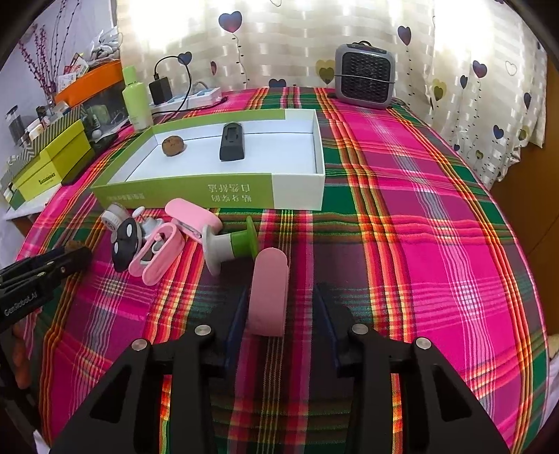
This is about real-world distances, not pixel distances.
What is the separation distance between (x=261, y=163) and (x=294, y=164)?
0.03 m

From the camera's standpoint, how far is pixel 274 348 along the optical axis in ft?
0.34

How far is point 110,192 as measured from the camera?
0.557ft

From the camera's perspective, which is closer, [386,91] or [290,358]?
[290,358]

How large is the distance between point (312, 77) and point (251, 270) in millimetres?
570

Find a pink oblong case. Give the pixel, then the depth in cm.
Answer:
(268,293), 10.5 cm

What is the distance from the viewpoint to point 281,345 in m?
0.11

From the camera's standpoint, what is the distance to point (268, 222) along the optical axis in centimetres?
16.5

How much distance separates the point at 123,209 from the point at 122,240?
0.04m

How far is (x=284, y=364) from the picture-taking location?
0.10 metres

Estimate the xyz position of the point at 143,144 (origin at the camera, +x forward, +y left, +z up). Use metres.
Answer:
(0.250, 0.194, 0.121)

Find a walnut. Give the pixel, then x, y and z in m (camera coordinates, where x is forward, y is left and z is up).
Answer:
(173, 145), at (0.241, 0.135, 0.106)

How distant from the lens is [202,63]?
1.504ft

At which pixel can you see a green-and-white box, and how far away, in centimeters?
[298,190], 15.6 centimeters

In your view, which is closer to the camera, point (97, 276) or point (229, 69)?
point (97, 276)

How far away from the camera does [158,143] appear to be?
0.28 metres

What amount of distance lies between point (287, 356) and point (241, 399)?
35 mm

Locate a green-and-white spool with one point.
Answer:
[233,246]

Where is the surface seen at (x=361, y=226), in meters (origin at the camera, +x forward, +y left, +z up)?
(0.158, -0.062, 0.001)

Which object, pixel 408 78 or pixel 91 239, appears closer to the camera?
pixel 91 239

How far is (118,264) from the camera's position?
0.451 ft

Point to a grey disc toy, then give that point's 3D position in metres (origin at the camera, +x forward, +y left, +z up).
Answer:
(114, 217), at (0.153, 0.147, 0.010)

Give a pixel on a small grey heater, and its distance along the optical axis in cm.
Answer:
(364,77), 31.2 cm
